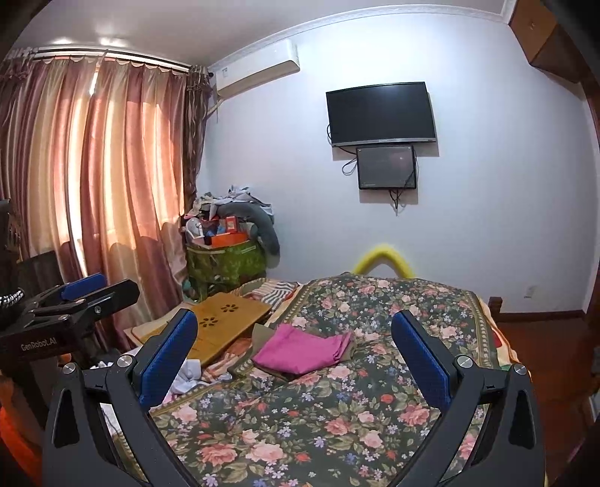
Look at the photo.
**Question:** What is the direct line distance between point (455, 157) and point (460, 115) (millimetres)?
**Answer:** Approximately 318 millimetres

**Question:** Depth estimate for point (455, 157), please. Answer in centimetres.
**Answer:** Approximately 116.8 centimetres

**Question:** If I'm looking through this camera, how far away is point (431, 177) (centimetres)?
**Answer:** Approximately 129.3 centimetres

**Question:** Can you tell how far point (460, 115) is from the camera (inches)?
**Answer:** Approximately 41.6 inches

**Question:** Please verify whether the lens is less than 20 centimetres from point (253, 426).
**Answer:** No

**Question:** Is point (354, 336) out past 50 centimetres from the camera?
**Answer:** Yes

